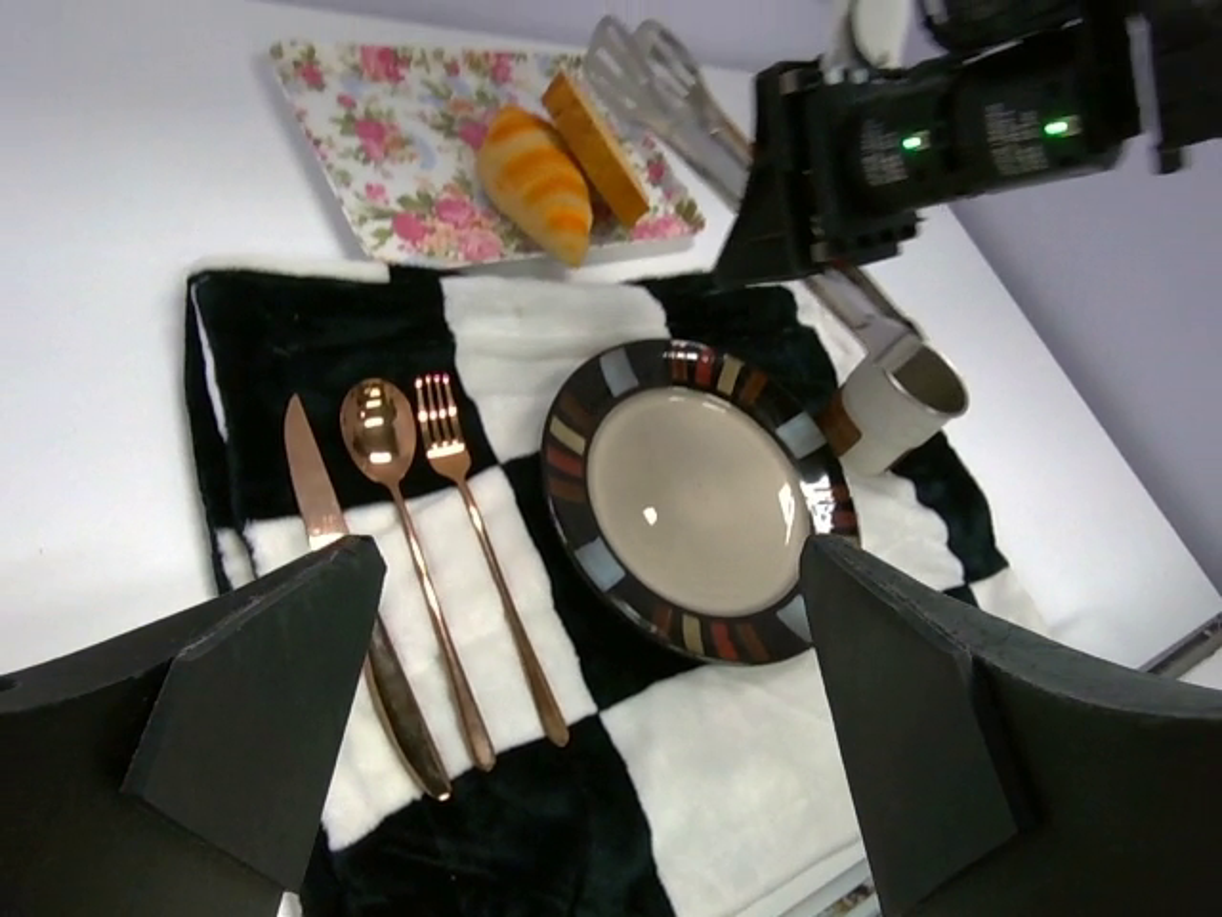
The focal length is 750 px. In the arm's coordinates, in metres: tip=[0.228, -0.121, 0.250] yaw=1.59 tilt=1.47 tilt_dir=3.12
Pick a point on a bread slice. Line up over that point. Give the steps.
Bread slice: at (594, 142)
Going straight down, the gripper lands at: (396, 767)
Offset right in the image: about 0.065 m
Offset up in the image: about 0.408 m
Image right, in the arm's axes = (cos(yaw), sin(yaw)) = (cos(1.59), sin(1.59)) = (-0.019, 1.000)
Image up, in the arm's axes = (-sin(yaw), cos(yaw)) = (-1.000, -0.019)
Move = offset right * image right + offset up * image up = 0.065 * (-0.019, 1.000) + 0.408 * (-1.000, -0.019) = (-0.409, 0.057) m
New position = tip + move = (0.228, -0.121) + (-0.409, 0.057) = (-0.181, -0.064) m
Distance to move = sqrt((-0.409)^2 + 0.057^2) = 0.413 m
Lined up to begin with (within 0.02 m)? 0.413 >= 0.02, so no
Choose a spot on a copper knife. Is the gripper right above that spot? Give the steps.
Copper knife: at (316, 480)
Going straight down, the gripper lands at: (396, 767)
Offset right in the image: about -0.060 m
Offset up in the image: about 0.131 m
Image right, in the arm's axes = (cos(yaw), sin(yaw)) = (cos(1.59), sin(1.59)) = (-0.019, 1.000)
Image up, in the arm's axes = (-sin(yaw), cos(yaw)) = (-1.000, -0.019)
Move = offset right * image right + offset up * image up = -0.060 * (-0.019, 1.000) + 0.131 * (-1.000, -0.019) = (-0.130, -0.062) m
New position = tip + move = (0.228, -0.121) + (-0.130, -0.062) = (0.098, -0.183) m
Distance to move = sqrt((-0.130)^2 + (-0.062)^2) = 0.144 m
Lined up (within 0.02 m)? 0.144 >= 0.02, so no
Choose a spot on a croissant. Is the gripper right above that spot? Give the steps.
Croissant: at (535, 182)
Going straight down, the gripper lands at: (396, 767)
Offset right in the image: about 0.031 m
Offset up in the image: about 0.377 m
Image right, in the arm's axes = (cos(yaw), sin(yaw)) = (cos(1.59), sin(1.59)) = (-0.019, 1.000)
Image up, in the arm's axes = (-sin(yaw), cos(yaw)) = (-1.000, -0.019)
Move = offset right * image right + offset up * image up = 0.031 * (-0.019, 1.000) + 0.377 * (-1.000, -0.019) = (-0.378, 0.024) m
New position = tip + move = (0.228, -0.121) + (-0.378, 0.024) = (-0.150, -0.097) m
Distance to move = sqrt((-0.378)^2 + 0.024^2) = 0.379 m
Lined up (within 0.02 m)? 0.379 >= 0.02, so no
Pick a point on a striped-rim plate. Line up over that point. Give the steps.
Striped-rim plate: at (573, 447)
Going straight down, the gripper lands at: (396, 767)
Offset right in the image: about 0.075 m
Offset up in the image: about 0.182 m
Image right, in the arm's axes = (cos(yaw), sin(yaw)) = (cos(1.59), sin(1.59)) = (-0.019, 1.000)
Image up, in the arm's axes = (-sin(yaw), cos(yaw)) = (-1.000, -0.019)
Move = offset right * image right + offset up * image up = 0.075 * (-0.019, 1.000) + 0.182 * (-1.000, -0.019) = (-0.183, 0.072) m
New position = tip + move = (0.228, -0.121) + (-0.183, 0.072) = (0.045, -0.049) m
Distance to move = sqrt((-0.183)^2 + 0.072^2) = 0.197 m
Lined up to begin with (within 0.02 m)? 0.197 >= 0.02, so no
